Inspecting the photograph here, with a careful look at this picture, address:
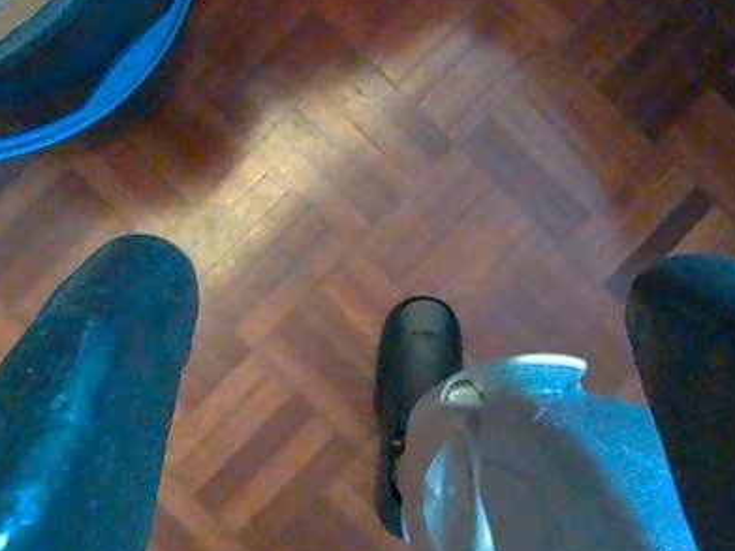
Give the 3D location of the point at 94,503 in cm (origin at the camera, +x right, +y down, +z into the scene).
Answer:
(-2.3, 1.9, 6.4)

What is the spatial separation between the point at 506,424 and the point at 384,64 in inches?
17.85

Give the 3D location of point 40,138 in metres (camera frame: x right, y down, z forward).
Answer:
(-0.204, -0.085, 0.463)

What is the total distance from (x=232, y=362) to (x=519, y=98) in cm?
33.3

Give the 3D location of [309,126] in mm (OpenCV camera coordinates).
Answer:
(-51, -127, 641)

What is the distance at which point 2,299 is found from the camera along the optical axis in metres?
0.626

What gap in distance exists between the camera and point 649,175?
655mm

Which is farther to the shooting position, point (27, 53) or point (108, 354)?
point (27, 53)

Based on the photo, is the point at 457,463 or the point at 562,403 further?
the point at 457,463

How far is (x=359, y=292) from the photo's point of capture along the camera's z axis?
2.101 feet

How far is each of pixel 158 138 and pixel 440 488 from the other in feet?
1.392

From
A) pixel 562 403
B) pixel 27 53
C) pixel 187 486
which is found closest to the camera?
pixel 562 403

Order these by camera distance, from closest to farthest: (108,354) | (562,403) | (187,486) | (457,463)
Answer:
(108,354) < (562,403) < (457,463) < (187,486)

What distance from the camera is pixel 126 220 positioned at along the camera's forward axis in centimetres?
63.1

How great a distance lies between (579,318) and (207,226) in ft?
1.071

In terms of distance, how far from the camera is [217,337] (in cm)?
63.3

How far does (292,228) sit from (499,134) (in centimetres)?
19.6

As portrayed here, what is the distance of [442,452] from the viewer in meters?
0.328

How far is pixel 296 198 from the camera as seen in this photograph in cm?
63.9

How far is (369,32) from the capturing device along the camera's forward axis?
0.645 meters

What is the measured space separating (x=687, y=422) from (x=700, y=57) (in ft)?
2.159

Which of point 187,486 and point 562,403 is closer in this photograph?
point 562,403

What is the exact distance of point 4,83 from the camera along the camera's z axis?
0.396 m
